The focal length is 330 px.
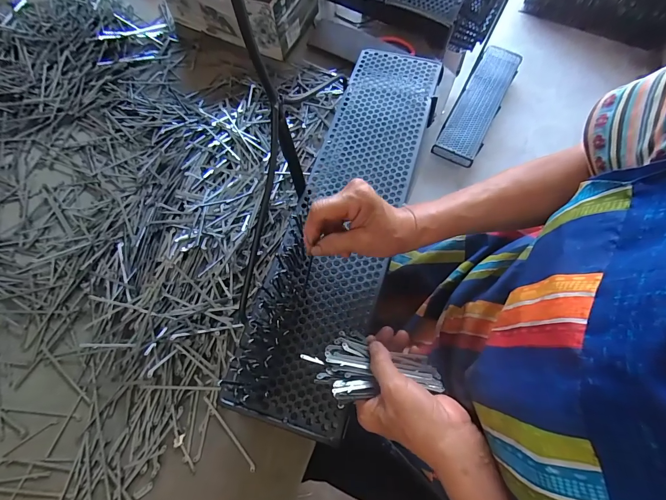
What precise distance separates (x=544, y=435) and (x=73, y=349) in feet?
1.81

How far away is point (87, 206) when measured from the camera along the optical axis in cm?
54.8

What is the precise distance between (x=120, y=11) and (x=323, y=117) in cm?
52.4

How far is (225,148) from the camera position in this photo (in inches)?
22.39

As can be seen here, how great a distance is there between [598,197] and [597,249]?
0.05m

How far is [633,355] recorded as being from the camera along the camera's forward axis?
16.3 cm

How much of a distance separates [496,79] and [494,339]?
4.456 ft

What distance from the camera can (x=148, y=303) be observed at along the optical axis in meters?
0.46

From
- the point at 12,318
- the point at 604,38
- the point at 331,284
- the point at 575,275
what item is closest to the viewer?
the point at 575,275

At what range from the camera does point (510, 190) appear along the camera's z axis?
1.128 feet

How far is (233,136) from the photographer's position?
575mm

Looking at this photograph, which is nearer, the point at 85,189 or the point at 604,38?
the point at 85,189

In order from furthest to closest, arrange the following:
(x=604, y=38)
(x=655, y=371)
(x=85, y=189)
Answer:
1. (x=604, y=38)
2. (x=85, y=189)
3. (x=655, y=371)

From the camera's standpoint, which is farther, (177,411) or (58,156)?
(58,156)

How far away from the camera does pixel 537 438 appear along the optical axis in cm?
20.1

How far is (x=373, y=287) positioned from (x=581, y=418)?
0.830 feet

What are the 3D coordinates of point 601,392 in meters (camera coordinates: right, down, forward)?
(0.138, 0.073, 0.171)

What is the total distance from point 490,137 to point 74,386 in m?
1.36

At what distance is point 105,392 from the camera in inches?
17.55

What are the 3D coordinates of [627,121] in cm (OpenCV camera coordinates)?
(25.0, -10.8, 28.3)

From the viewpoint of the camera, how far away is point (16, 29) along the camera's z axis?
668 mm

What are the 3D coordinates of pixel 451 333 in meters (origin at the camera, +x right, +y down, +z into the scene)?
(0.134, 0.094, 0.377)

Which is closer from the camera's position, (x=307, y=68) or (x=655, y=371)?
(x=655, y=371)
